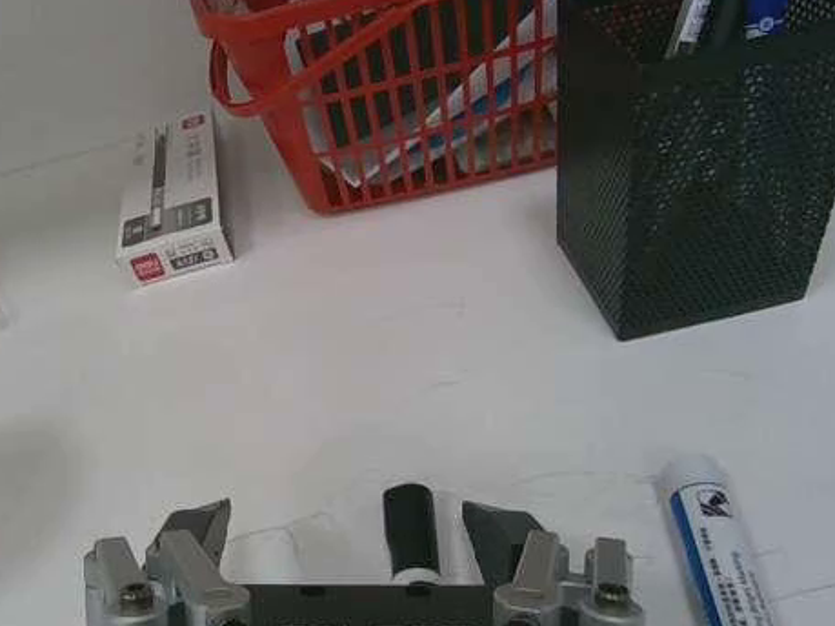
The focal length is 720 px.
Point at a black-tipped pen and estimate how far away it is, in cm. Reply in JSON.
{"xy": [408, 528], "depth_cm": 22.2}
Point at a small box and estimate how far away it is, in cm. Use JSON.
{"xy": [175, 199], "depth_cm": 38.9}
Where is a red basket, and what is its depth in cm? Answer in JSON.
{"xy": [415, 46], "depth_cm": 30.4}
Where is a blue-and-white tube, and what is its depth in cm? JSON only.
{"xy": [734, 590], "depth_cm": 18.6}
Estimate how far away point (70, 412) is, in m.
0.320
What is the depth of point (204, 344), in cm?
33.2
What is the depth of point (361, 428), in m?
0.274
